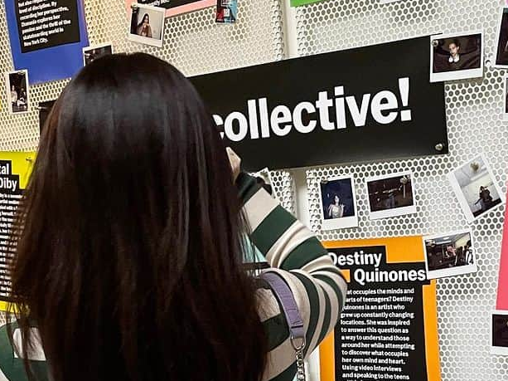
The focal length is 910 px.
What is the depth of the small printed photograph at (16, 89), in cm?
235.4
